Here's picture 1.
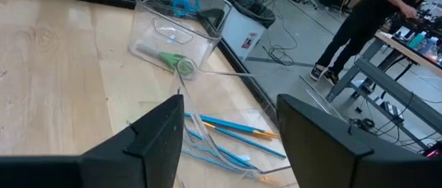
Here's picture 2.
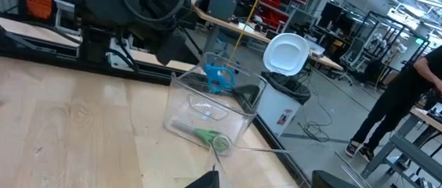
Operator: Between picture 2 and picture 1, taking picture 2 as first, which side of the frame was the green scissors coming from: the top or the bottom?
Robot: the bottom
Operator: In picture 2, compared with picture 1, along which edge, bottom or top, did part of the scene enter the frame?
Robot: top
